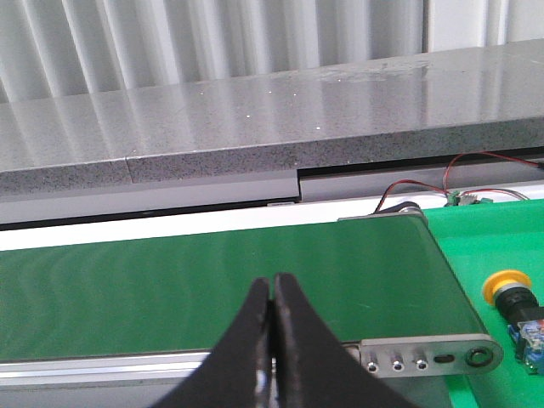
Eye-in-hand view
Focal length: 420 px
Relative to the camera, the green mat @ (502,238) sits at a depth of 44.6 cm.
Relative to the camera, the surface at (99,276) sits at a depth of 35.9 cm.
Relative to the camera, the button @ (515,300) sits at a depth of 32.9 cm.
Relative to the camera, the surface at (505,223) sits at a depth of 44.9 cm.
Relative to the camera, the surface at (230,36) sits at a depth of 97.8 cm.
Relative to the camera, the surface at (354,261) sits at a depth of 33.1 cm.
